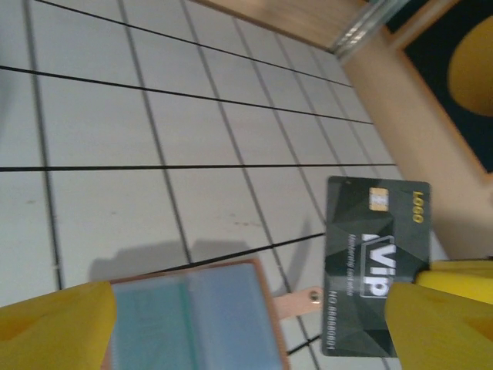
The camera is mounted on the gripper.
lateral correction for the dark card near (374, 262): Right.
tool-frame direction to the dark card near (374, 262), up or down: Down.
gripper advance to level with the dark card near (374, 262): 2 in.
